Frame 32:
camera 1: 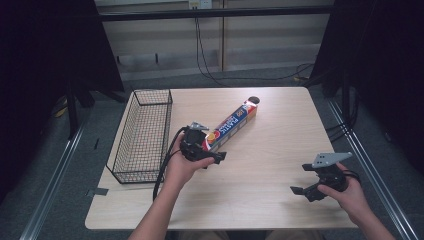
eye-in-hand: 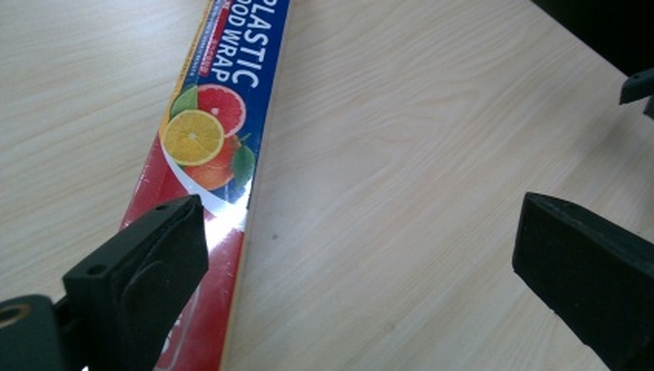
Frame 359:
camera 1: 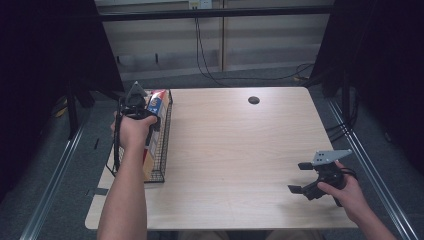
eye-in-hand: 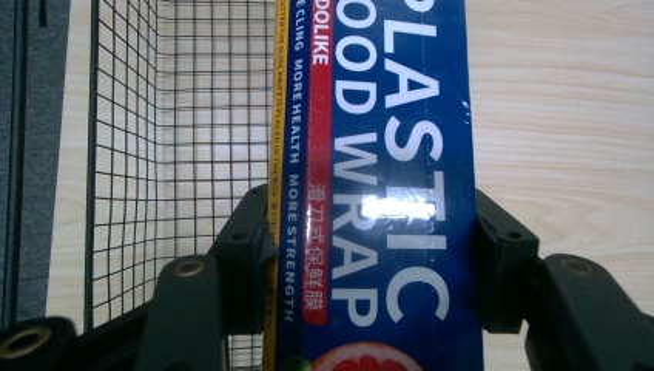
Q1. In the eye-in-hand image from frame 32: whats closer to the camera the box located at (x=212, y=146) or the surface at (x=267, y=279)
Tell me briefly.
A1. The box located at (x=212, y=146) is closer.

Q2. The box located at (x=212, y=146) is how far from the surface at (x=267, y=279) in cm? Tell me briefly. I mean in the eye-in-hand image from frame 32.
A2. approx 8.1 centimeters

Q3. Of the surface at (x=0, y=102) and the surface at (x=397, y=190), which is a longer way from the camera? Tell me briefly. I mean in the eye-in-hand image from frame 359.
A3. It would be the surface at (x=0, y=102).

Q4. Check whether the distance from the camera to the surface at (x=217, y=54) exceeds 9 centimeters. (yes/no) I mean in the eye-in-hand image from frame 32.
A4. Yes

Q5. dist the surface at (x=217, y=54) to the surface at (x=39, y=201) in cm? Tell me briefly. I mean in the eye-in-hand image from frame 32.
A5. Around 12.9 centimeters.

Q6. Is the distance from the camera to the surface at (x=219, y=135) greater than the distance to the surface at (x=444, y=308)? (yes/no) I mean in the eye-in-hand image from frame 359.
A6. Yes

